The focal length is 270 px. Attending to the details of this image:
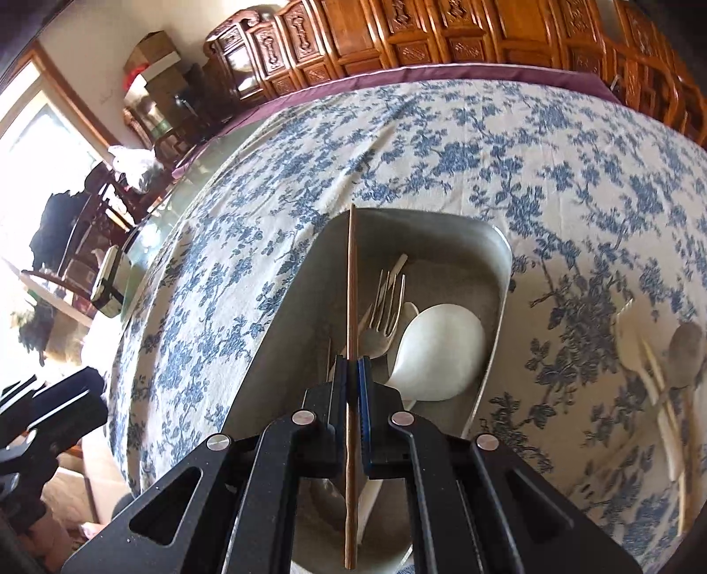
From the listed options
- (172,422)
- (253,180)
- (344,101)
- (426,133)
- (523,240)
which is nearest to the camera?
(523,240)

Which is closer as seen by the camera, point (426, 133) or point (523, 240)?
point (523, 240)

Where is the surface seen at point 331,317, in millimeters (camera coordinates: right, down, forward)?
(-15, 14, 202)

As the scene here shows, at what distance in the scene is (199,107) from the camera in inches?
45.14

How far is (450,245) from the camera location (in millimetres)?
166

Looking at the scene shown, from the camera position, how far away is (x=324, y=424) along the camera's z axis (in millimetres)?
79

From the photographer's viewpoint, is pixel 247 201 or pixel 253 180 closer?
pixel 247 201

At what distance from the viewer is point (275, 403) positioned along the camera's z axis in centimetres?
16.8

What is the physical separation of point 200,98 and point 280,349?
6.023ft

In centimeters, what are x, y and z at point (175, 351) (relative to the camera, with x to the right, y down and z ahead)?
(-20.9, 6.3, 26.9)

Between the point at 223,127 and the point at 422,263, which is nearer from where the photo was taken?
the point at 422,263

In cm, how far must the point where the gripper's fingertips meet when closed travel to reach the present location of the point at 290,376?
6.6

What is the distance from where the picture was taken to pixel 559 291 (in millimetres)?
151

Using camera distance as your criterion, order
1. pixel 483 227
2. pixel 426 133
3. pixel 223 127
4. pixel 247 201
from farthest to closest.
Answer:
pixel 223 127 → pixel 247 201 → pixel 426 133 → pixel 483 227

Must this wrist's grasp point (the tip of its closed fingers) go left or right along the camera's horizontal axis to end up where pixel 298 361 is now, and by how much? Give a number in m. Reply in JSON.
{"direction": "left", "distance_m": 0.038}

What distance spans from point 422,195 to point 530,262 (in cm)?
11.9

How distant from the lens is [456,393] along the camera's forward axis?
0.455ft

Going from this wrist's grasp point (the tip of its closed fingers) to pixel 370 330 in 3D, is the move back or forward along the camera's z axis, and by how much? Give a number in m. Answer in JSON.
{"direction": "forward", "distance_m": 0.060}

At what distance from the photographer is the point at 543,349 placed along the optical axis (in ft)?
0.460

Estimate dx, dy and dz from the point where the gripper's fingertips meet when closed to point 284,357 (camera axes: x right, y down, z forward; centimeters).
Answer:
(-4.5, 0.2, 4.0)

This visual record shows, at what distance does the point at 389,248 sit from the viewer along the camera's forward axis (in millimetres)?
198

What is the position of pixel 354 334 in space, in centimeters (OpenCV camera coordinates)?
(0.1, 1.8, 13.1)

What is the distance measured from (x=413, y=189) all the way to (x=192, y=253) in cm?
32.0

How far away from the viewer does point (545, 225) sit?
176 millimetres

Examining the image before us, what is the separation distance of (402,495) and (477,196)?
241 mm

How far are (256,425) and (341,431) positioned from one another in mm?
106
